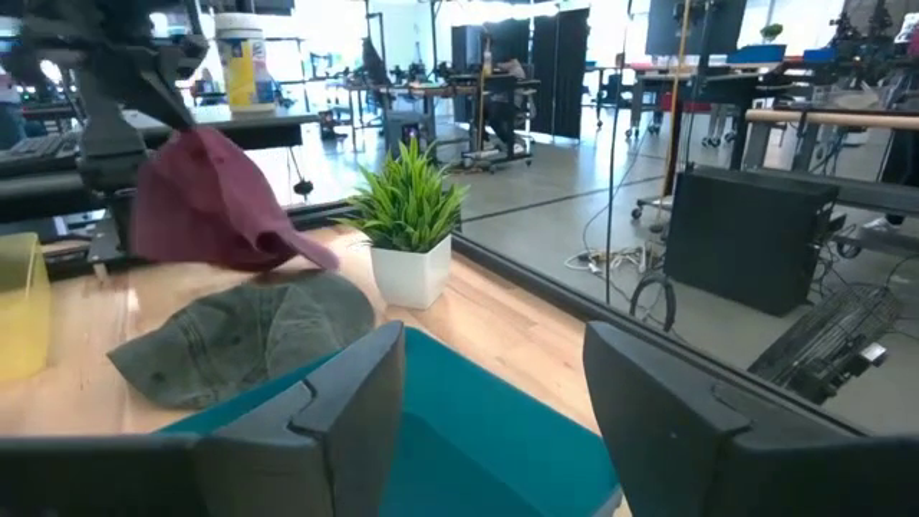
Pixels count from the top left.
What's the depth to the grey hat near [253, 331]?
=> 0.402 m
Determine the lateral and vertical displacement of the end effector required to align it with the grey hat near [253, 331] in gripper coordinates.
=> left: 0.187 m, down: 0.143 m
